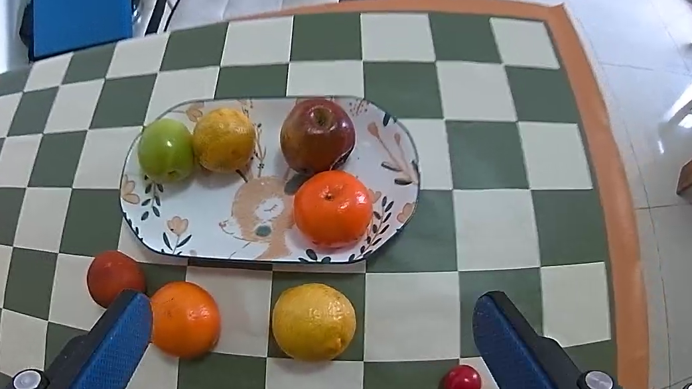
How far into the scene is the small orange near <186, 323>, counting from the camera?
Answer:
The small orange near <186, 323> sits about 284 millimetres away.
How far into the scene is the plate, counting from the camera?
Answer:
The plate sits about 358 millimetres away.
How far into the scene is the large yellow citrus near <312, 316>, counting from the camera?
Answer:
The large yellow citrus near <312, 316> sits about 271 millimetres away.
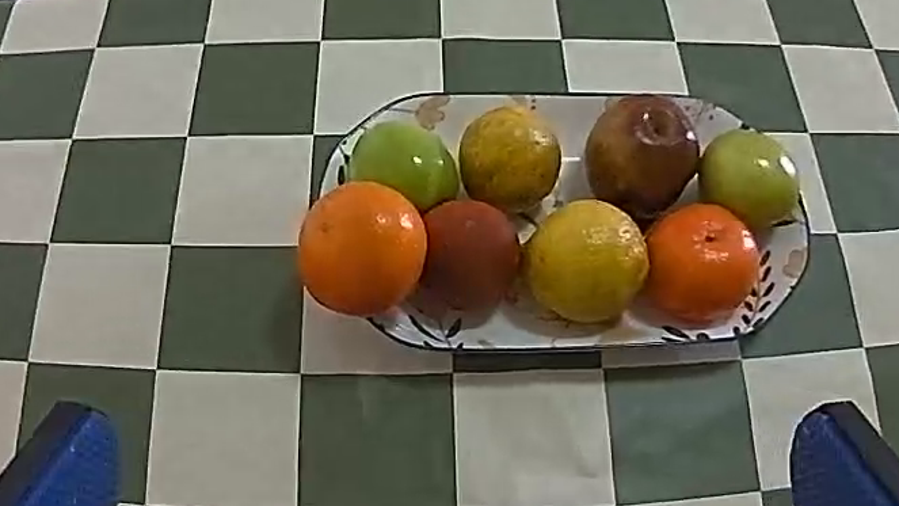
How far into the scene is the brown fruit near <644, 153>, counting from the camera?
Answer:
The brown fruit near <644, 153> sits about 422 millimetres away.
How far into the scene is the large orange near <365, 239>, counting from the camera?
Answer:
The large orange near <365, 239> sits about 371 millimetres away.
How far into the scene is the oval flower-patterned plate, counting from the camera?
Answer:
The oval flower-patterned plate sits about 419 millimetres away.
